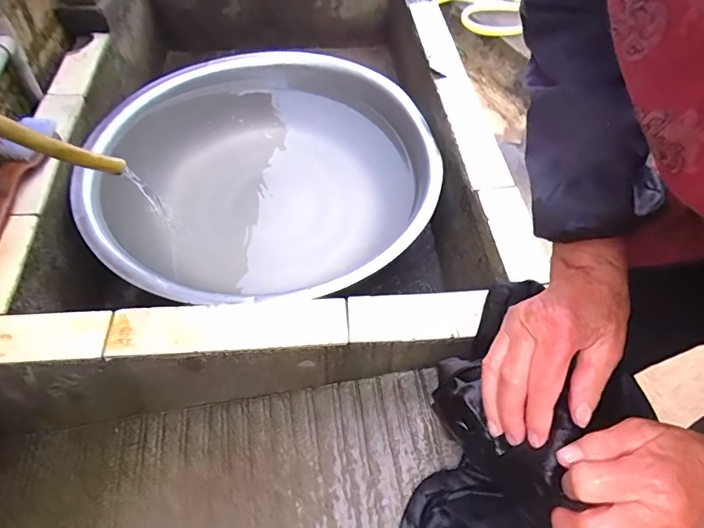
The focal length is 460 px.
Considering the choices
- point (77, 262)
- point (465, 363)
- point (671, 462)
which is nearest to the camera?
point (671, 462)

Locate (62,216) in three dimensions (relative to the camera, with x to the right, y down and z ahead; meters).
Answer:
(-0.391, -0.064, 0.622)

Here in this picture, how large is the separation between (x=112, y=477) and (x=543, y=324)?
472mm

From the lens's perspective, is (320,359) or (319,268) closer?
(320,359)

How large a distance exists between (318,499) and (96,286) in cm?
43.8

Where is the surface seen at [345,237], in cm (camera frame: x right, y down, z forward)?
(-1.0, -4.1, 72.3)

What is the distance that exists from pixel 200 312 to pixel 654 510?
40.0 centimetres

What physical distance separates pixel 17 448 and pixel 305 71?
0.69 metres

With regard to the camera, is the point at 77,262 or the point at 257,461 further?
the point at 77,262

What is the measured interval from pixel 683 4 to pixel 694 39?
17 mm

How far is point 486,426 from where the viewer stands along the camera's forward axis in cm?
34.7

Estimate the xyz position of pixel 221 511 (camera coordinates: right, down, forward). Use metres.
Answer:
(-0.131, 0.247, 0.461)

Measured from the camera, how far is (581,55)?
33.9cm

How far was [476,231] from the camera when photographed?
56.4cm

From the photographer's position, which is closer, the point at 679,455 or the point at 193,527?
the point at 679,455

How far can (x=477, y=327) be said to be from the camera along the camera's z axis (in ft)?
1.53

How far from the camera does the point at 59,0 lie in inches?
30.37

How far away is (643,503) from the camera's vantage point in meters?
0.27

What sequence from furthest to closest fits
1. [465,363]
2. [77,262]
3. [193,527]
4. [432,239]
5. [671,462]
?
1. [432,239]
2. [77,262]
3. [193,527]
4. [465,363]
5. [671,462]

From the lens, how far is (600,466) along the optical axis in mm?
286

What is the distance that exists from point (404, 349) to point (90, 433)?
0.38m

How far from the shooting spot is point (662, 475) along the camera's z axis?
10.73 inches

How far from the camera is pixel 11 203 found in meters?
0.55
